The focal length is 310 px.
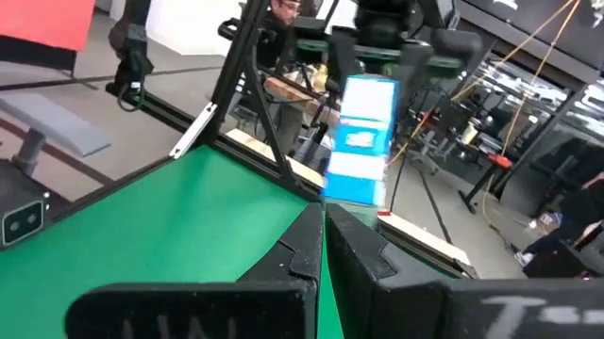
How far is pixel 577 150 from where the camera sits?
403.8cm

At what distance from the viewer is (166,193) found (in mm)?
540

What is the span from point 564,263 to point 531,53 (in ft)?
8.66

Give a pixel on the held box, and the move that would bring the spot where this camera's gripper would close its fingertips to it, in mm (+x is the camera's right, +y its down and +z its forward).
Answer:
(360,141), offset (36, -41, 135)

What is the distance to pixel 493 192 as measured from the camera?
4.52 m

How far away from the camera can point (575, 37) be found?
148.56 inches

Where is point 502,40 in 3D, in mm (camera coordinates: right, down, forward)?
(2630, -1684, 3967)

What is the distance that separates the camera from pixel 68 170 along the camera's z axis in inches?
63.87

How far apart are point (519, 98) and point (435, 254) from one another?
14.402ft

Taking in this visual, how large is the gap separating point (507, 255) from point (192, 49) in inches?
185.15

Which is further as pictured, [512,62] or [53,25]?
[512,62]

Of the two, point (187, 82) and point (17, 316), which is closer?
point (17, 316)

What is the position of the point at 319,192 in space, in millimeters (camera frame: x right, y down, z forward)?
(46, 57, 777)

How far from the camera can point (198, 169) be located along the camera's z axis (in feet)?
2.14

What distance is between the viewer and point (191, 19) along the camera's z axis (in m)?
4.08

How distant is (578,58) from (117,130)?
5189mm

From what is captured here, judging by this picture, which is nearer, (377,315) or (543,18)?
(377,315)

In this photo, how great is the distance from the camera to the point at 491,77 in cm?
413.0
